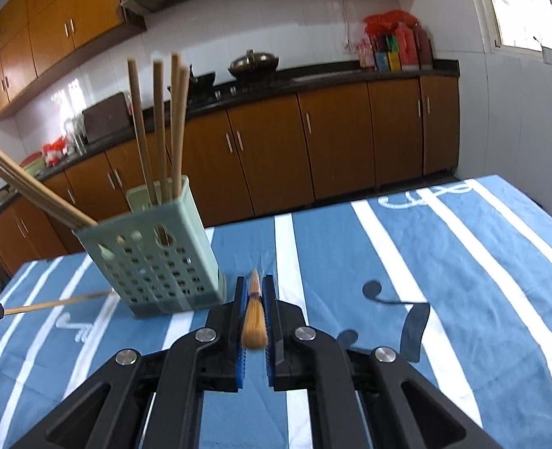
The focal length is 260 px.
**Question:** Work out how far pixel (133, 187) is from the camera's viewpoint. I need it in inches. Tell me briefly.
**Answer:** Estimated at 53.3 in.

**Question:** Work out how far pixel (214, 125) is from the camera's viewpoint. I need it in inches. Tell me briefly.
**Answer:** Estimated at 49.3 in.

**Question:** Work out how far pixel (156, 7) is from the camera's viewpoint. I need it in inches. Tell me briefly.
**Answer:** Estimated at 45.2 in.

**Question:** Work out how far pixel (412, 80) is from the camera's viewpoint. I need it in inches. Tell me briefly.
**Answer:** Estimated at 47.3 in.

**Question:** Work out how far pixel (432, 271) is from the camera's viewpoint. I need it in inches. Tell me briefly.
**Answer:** Estimated at 10.4 in.

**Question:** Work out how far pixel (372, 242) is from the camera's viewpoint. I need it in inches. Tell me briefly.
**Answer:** Estimated at 13.1 in.

